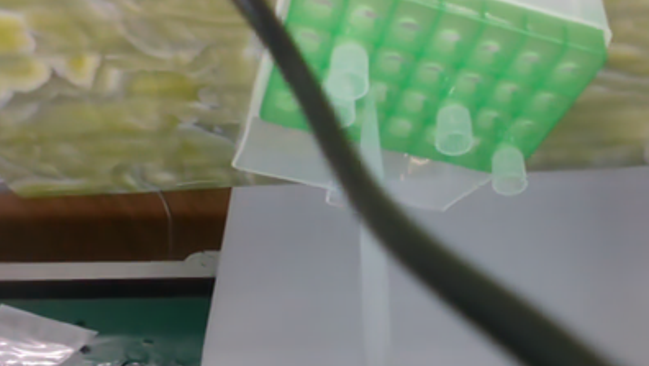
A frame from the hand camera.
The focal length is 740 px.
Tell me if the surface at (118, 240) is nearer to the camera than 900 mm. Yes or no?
No

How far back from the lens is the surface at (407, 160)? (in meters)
0.368 m

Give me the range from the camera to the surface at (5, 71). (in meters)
0.492 m

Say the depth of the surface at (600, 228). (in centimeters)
67.0 cm

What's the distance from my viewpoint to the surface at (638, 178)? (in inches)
27.2 in

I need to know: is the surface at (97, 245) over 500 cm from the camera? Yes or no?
No

